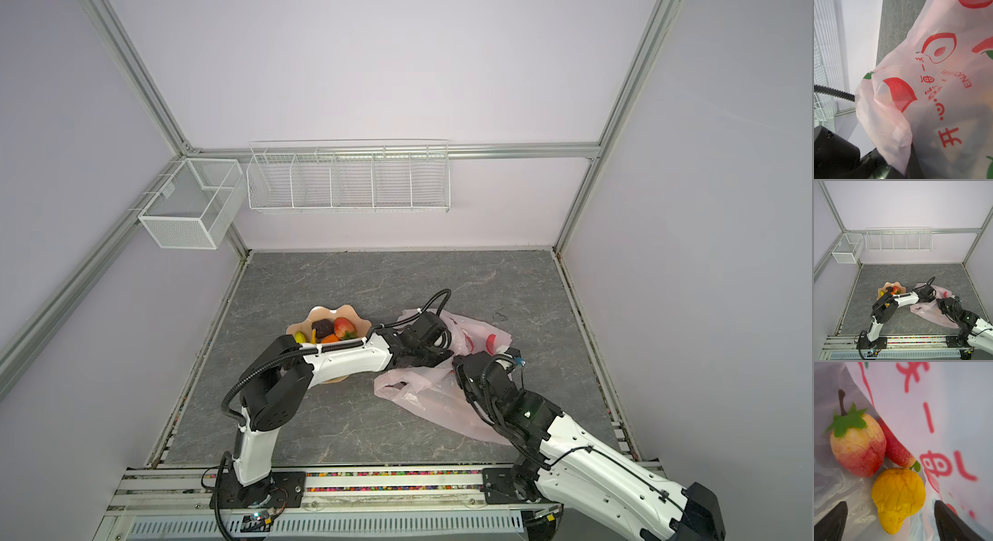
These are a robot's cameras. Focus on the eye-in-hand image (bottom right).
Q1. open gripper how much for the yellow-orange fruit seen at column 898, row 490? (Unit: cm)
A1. About 6.7 cm.

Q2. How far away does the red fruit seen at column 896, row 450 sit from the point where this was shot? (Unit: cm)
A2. About 12.1 cm.

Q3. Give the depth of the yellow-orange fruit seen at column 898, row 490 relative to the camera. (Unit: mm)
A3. About 113 mm.

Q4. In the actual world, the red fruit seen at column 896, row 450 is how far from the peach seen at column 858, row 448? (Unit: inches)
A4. About 1.9 in.

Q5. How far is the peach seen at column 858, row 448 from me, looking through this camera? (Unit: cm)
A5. About 9.0 cm.

